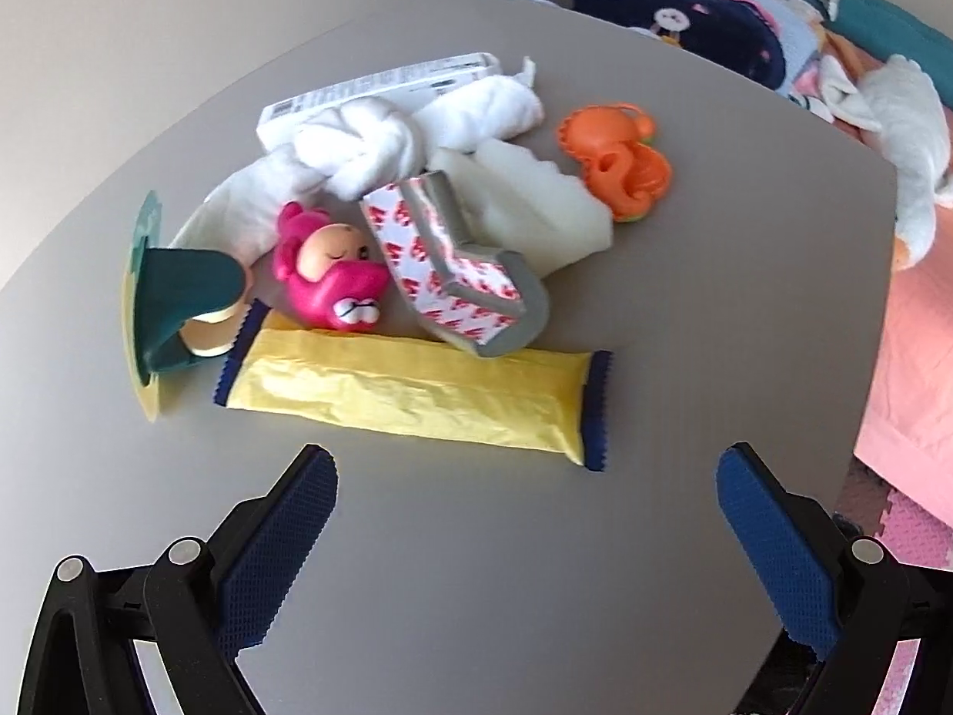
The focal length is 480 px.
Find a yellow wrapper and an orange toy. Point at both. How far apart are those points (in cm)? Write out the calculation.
Yellow wrapper: at (405, 386), depth: about 15.3 cm
Orange toy: at (627, 174), depth: about 21.6 cm
Offset across the image: about 12.8 cm
Depth offset = 21.6 - 15.3 = 6.3 cm
Total distance = sqrt(offset across the image^2 + depth offset^2) = sqrt(12.8^2 + 6.3^2) = 14.3 cm
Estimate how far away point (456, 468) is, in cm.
16.0
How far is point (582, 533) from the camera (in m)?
0.150
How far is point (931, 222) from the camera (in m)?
0.561
